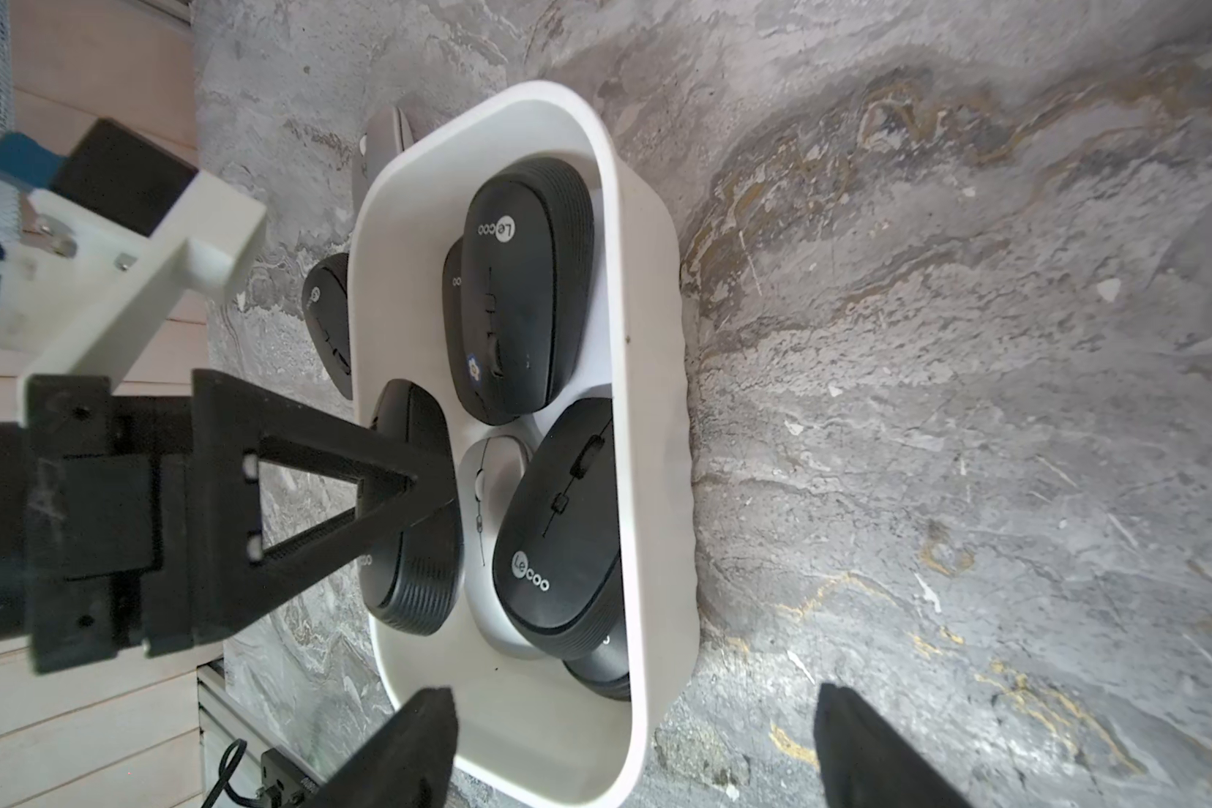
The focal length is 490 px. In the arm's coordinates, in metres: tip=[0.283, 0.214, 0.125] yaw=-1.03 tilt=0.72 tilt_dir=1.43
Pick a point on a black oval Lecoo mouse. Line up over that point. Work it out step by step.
Black oval Lecoo mouse: at (410, 571)
Spot straight below the gripper: (808, 566)
Error right in the picture ~ -0.115 m
Error up in the picture ~ 0.000 m
Picture right, in the arm's axes = (cos(yaw), sin(yaw)) = (cos(-1.03), sin(-1.03)) = (0.515, -0.857)
Picture up, in the arm's axes = (-sin(yaw), cos(yaw)) = (0.857, 0.515)
Move = error right * picture right + error up * picture up = -0.115 * (0.515, -0.857) + 0.000 * (0.857, 0.515) = (-0.059, 0.099) m
Target = tip + move = (0.283, 0.214) + (-0.059, 0.099) = (0.224, 0.313) m
Length of the move = sqrt((-0.059)**2 + 0.099**2) = 0.115 m
Lined up before moving (within 0.02 m)? 0.115 >= 0.02, so no
